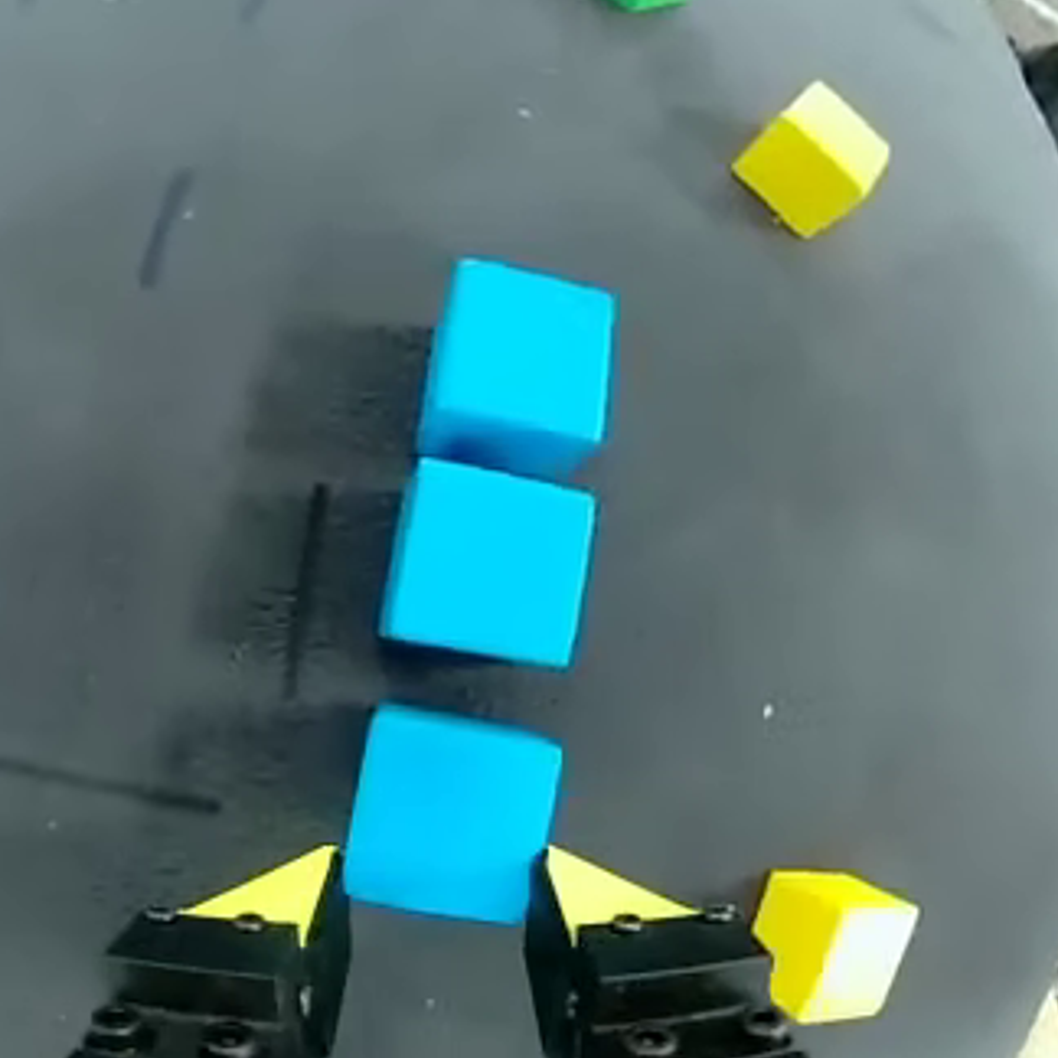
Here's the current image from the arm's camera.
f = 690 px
Operator: open gripper how much for the blue cube located at (458, 795)?
Robot: 3.1 cm
Operator: Please report the distance between the lens and the yellow cube located at (814, 164).
Robot: 13.4 cm
Operator: What's the camera depth reading for the blue cube located at (458, 795)?
Robot: 10.5 cm
